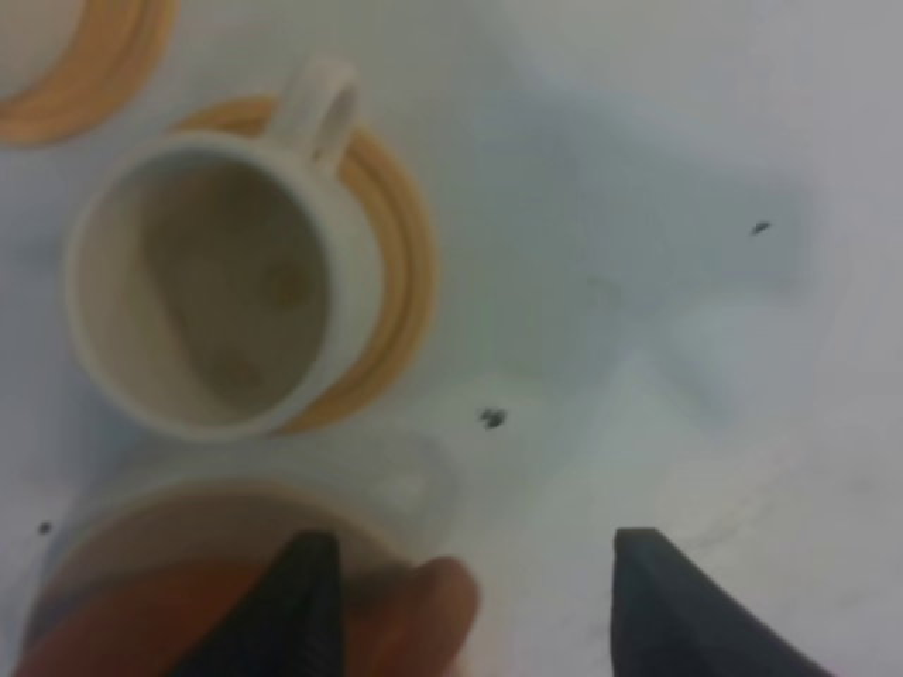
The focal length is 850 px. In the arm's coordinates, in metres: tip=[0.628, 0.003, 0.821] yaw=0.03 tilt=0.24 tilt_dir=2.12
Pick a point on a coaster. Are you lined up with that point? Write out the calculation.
Coaster: at (402, 274)
Where the gripper would land: (515, 396)
Offset right in the picture: about -0.027 m
Offset up in the picture: about 0.031 m
Picture right, in the arm's axes = (cos(yaw), sin(yaw)) = (cos(0.03), sin(0.03)) = (1.000, 0.030)
Picture up, in the arm's axes = (-sin(yaw), cos(yaw)) = (-0.030, 1.000)
Move = offset right * picture right + offset up * picture up = -0.027 * (1.000, 0.030) + 0.031 * (-0.030, 1.000) = (-0.028, 0.030) m
Goal = tip + move = (0.628, 0.003) + (-0.028, 0.030) = (0.600, 0.033) m
Length of the move = sqrt((-0.028)^2 + 0.030^2) = 0.041 m
Lined up (within 0.02 m)? 0.041 >= 0.02, so no
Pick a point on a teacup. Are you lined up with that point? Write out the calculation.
Teacup: at (212, 303)
Where the gripper would land: (515, 396)
Offset right in the picture: about -0.072 m
Offset up in the picture: about 0.024 m
Picture right, in the arm's axes = (cos(yaw), sin(yaw)) = (cos(0.03), sin(0.03)) = (1.000, 0.030)
Picture up, in the arm's axes = (-sin(yaw), cos(yaw)) = (-0.030, 1.000)
Move = offset right * picture right + offset up * picture up = -0.072 * (1.000, 0.030) + 0.024 * (-0.030, 1.000) = (-0.073, 0.022) m
Goal = tip + move = (0.628, 0.003) + (-0.073, 0.022) = (0.555, 0.025) m
Length of the move = sqrt((-0.073)^2 + 0.022^2) = 0.076 m
Lined up (within 0.02 m)? 0.076 >= 0.02, so no
